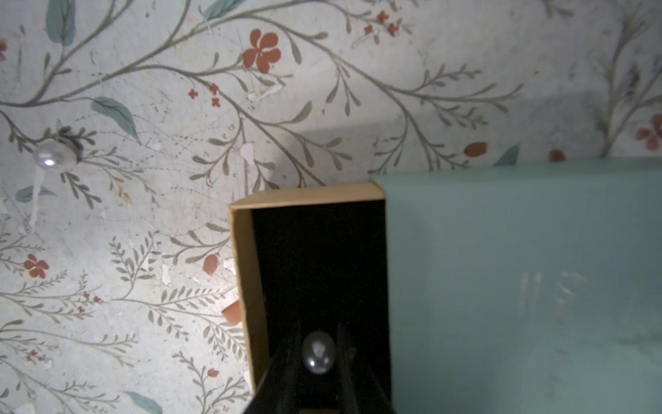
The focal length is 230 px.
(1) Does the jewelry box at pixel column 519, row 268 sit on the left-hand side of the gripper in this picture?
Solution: no
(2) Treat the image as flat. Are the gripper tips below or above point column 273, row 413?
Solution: above
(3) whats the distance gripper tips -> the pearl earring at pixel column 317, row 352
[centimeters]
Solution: 1.0 cm
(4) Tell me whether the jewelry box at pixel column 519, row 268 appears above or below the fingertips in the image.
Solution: above
